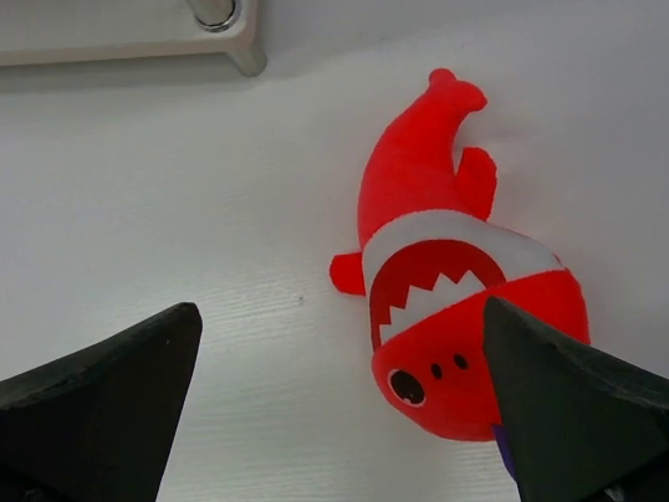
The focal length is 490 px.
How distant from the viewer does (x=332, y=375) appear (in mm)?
328

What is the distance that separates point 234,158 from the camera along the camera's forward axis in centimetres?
36.3

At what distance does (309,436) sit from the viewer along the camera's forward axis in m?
0.33

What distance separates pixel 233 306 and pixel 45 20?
0.23m

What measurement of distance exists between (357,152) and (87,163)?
0.21 metres

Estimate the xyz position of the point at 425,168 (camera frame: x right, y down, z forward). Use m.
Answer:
(0.053, -0.048, 0.283)

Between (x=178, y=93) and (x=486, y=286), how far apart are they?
27.9 centimetres

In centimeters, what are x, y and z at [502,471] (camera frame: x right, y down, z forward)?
(10.5, 13.8, 30.2)

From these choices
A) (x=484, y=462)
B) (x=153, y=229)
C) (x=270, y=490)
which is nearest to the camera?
(x=484, y=462)

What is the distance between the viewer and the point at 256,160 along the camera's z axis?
36.0 centimetres

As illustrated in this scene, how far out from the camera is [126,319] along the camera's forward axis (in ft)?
1.18

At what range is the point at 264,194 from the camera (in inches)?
13.99

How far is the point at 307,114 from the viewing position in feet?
1.18

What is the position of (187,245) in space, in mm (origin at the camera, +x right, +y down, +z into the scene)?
(-106, -4, 360)

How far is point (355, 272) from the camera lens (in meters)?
0.32

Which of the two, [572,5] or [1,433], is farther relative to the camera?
[572,5]

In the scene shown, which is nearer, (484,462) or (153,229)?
(484,462)

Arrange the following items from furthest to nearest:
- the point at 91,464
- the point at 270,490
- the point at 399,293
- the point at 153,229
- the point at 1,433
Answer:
the point at 153,229
the point at 270,490
the point at 399,293
the point at 91,464
the point at 1,433

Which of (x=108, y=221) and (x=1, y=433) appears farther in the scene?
(x=108, y=221)

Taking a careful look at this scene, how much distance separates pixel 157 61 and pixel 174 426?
0.34 metres

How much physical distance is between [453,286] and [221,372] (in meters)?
0.19

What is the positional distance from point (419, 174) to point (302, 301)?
0.12m

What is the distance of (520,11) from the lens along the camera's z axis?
0.34m
